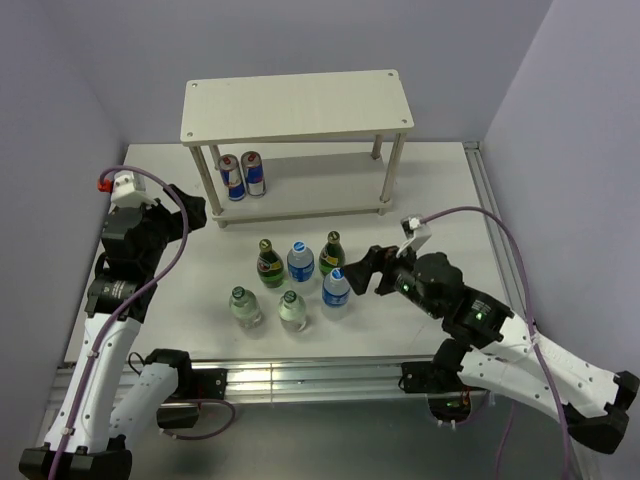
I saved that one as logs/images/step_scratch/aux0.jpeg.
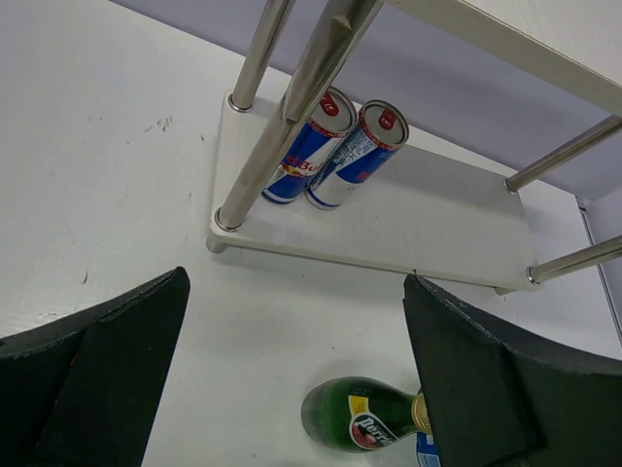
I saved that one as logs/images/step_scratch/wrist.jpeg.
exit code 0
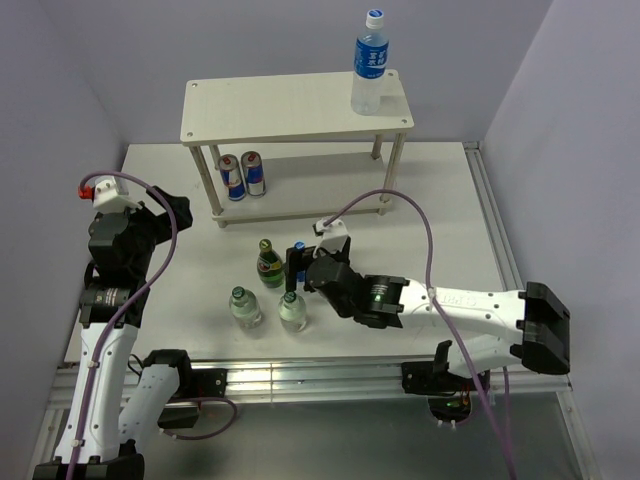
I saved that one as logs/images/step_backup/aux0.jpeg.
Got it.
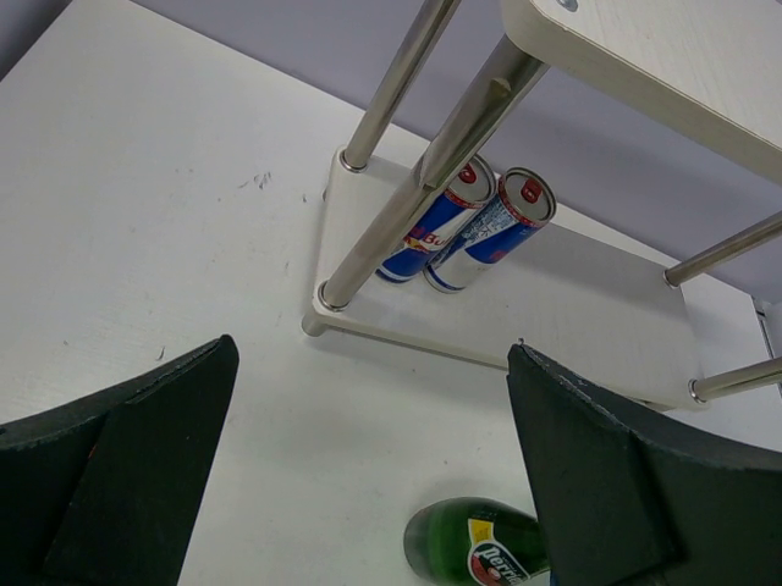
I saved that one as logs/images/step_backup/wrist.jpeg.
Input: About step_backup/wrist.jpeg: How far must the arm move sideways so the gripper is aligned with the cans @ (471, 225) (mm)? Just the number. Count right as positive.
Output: +71
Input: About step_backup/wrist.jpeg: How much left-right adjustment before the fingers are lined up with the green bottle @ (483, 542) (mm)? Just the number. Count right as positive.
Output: +72
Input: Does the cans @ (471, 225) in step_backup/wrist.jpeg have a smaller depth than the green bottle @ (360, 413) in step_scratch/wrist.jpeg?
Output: No.
